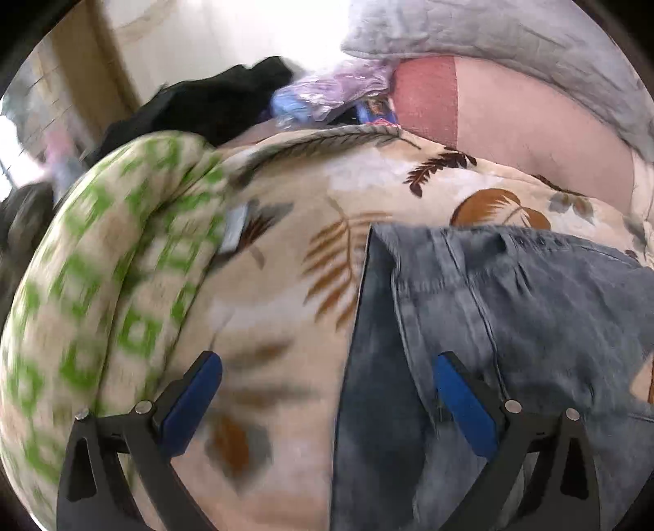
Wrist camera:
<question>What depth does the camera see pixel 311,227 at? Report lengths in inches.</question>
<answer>10.7</answer>
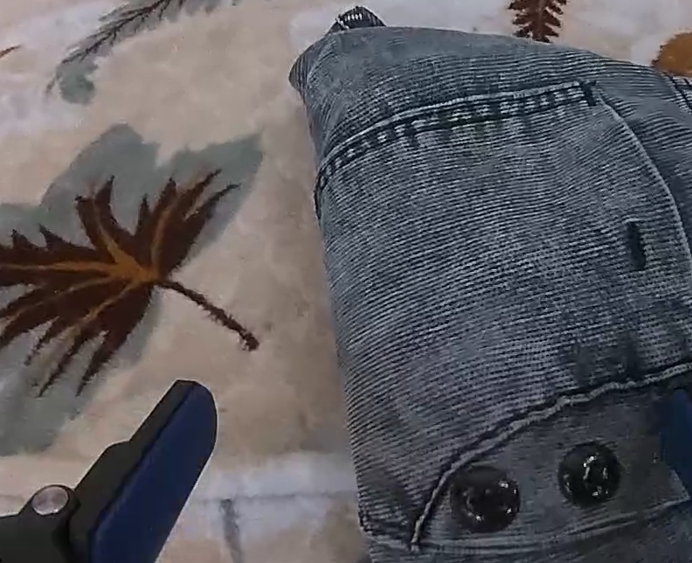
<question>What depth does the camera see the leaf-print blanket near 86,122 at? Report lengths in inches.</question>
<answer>8.3</answer>
